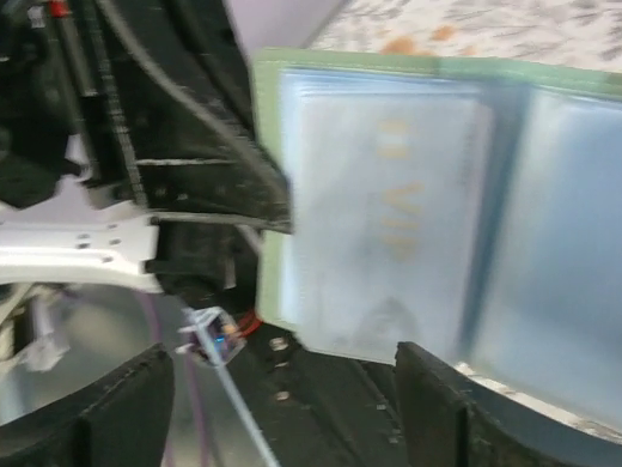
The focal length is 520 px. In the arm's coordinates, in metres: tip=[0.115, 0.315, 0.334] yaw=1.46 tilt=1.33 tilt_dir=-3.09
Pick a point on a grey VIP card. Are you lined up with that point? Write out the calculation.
Grey VIP card: pixel (388, 176)
Where the gripper would land if lowered vertically: (521, 450)
Gap right in the image: about 0.035 m, after correcting for the viewing angle (in raw pixels, the point is left of the landing spot)
Gap up in the image: about 0.049 m
Image right, in the arm's axes = (cos(yaw), sin(yaw)) = (cos(1.46), sin(1.46)) = (0.111, 0.994)
Image up, in the arm's axes = (-sin(yaw), cos(yaw)) = (-0.994, 0.111)
Move = gap right * image right + gap up * image up = 0.035 * (0.111, 0.994) + 0.049 * (-0.994, 0.111) = (-0.045, 0.040) m
Goal = tip + move = (0.115, 0.315) + (-0.045, 0.040) = (0.070, 0.355) m
Length of the move = sqrt((-0.045)^2 + 0.040^2) = 0.060 m
Lined up (within 0.02 m)? 0.060 >= 0.02, so no
